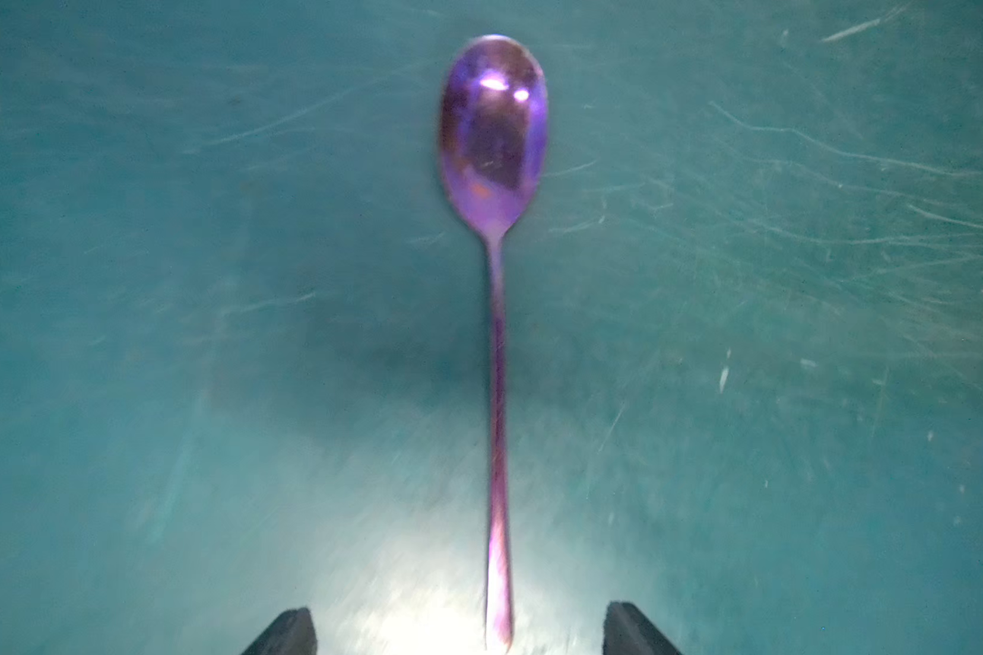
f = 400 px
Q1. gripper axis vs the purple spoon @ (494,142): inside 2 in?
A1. No.

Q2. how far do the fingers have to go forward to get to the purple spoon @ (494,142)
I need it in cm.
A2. 10.8 cm.

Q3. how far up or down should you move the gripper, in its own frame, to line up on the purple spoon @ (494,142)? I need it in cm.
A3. Up 9.5 cm.

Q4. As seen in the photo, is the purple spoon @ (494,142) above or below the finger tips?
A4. Above.

